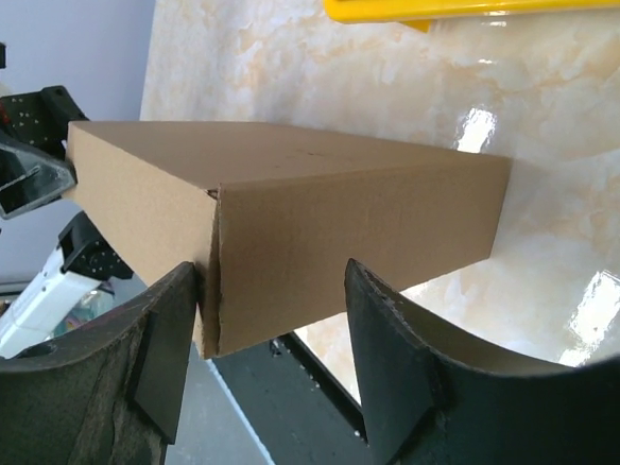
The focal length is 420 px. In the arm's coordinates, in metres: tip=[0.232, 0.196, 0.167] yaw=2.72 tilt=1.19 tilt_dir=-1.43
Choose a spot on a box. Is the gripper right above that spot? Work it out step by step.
Box: at (267, 204)
Going straight down, the gripper lands at: (308, 267)
Error right in the picture: about 0.011 m (as if seen from straight overhead; perspective puts the point's pixel left of the landing spot)
Error up in the picture: about 0.022 m
Picture right, in the arm's axes = (cos(yaw), sin(yaw)) = (cos(2.72), sin(2.72)) = (-0.912, 0.409)
Picture up, in the arm's axes = (-sin(yaw), cos(yaw)) = (-0.409, -0.912)
Move = error right * picture right + error up * picture up = 0.011 * (-0.912, 0.409) + 0.022 * (-0.409, -0.912) = (-0.019, -0.016) m
Target = tip + move = (0.232, 0.196) + (-0.019, -0.016) = (0.213, 0.180) m
Length of the move = sqrt((-0.019)^2 + (-0.016)^2) = 0.025 m
Lined up (within 0.02 m)? 0.025 >= 0.02, so no
